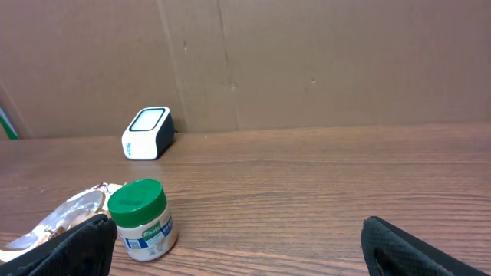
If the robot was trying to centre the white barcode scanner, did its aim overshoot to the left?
No.

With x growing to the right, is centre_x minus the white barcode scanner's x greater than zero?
Yes.

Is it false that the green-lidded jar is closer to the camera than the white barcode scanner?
No.

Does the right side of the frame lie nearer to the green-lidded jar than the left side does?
No.

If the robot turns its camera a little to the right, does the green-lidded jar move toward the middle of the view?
No.

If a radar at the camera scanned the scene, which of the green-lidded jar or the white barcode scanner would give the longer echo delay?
The white barcode scanner.

